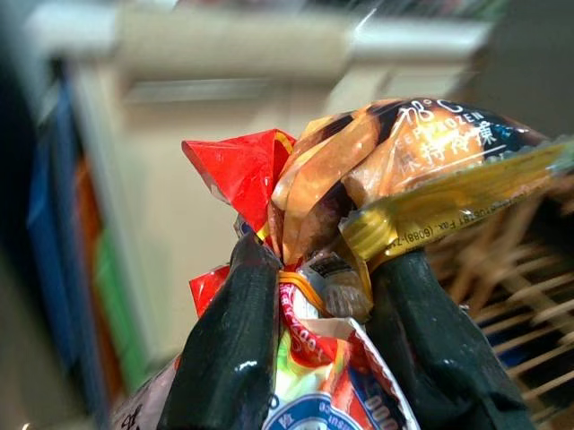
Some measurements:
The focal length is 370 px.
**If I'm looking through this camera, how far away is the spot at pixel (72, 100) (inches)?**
19.4 in

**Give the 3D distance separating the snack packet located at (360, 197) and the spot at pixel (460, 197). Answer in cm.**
1.9 cm

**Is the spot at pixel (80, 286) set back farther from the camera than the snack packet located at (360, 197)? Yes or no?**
yes

